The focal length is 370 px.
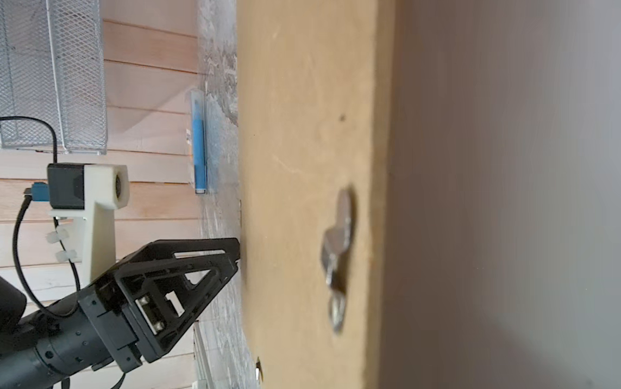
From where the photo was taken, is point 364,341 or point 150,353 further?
point 150,353

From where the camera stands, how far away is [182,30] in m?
0.662

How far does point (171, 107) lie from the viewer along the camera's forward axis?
679 mm

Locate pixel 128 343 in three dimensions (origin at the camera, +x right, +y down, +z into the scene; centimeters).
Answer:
(-12.5, 9.6, 24.7)

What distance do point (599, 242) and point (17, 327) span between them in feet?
1.112

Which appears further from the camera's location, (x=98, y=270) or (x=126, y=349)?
(x=98, y=270)

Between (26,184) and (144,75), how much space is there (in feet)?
0.828

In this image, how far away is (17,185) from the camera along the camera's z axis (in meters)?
0.616

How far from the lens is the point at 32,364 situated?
25.8cm

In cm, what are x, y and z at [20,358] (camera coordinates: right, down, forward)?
(-20.4, 11.0, 25.7)

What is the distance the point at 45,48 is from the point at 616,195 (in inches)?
27.52

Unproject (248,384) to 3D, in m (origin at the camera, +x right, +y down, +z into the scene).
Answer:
(-0.058, 0.166, 0.327)

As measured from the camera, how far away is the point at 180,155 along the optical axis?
0.700m

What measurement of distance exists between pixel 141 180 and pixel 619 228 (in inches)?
28.32

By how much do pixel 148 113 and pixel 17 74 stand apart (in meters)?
0.177

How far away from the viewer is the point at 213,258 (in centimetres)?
26.9

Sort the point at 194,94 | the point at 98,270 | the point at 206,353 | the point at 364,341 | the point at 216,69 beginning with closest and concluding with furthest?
the point at 364,341 → the point at 98,270 → the point at 216,69 → the point at 194,94 → the point at 206,353

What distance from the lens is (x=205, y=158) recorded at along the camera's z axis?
0.540 meters

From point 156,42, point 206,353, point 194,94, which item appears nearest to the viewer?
point 194,94

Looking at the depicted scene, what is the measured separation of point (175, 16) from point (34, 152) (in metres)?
0.309

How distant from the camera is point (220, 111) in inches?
16.99

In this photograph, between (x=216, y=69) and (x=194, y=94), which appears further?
(x=194, y=94)

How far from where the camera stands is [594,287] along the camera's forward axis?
6.3 cm
